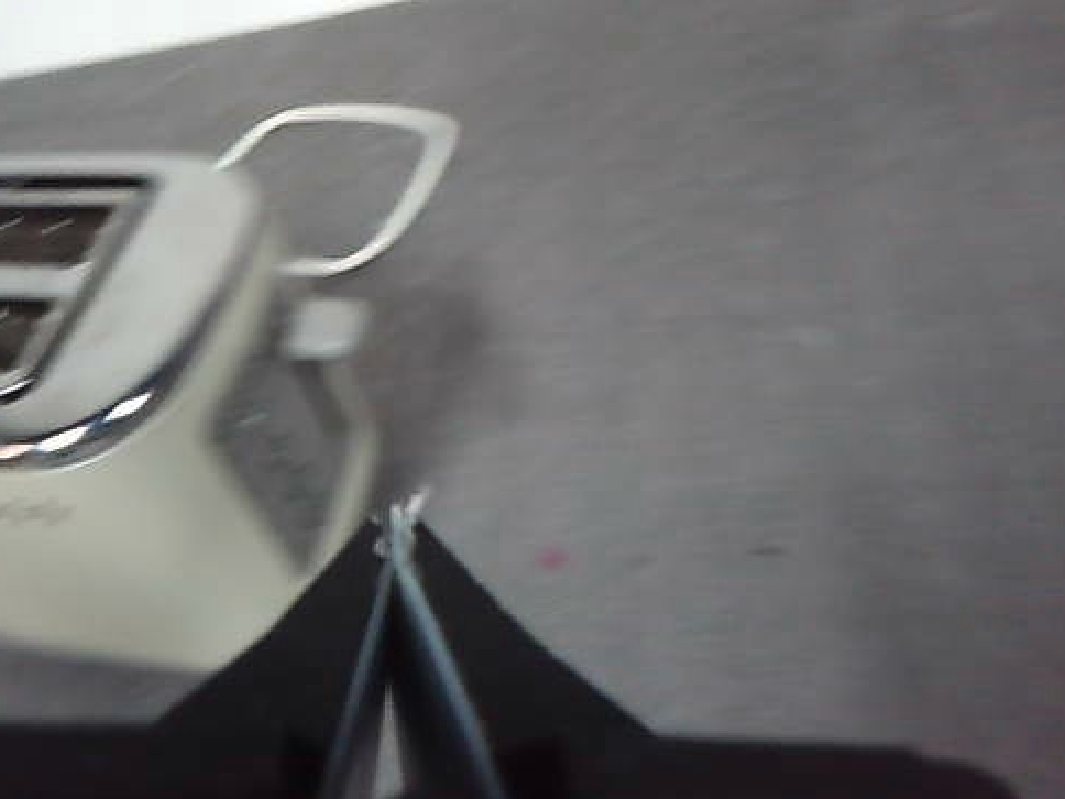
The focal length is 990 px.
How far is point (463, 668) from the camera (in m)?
0.090
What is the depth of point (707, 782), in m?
0.056
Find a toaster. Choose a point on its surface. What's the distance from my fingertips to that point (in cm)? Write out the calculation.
Where the fingertips would meet: pixel (410, 537), depth ≈ 13.4 cm
Toaster: pixel (34, 392), depth ≈ 32.5 cm
Ahead = object depth - fingertip depth = 32.5 - 13.4 = 19.1 cm
Right of the fingertips ≈ -12.3 cm
Down from the fingertips ≈ -1.1 cm
Distance = √(ahead² + right² + down²) = √(19.1² + (-12.3)² + (-1.1)²) = 22.7 cm
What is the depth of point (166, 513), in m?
0.342
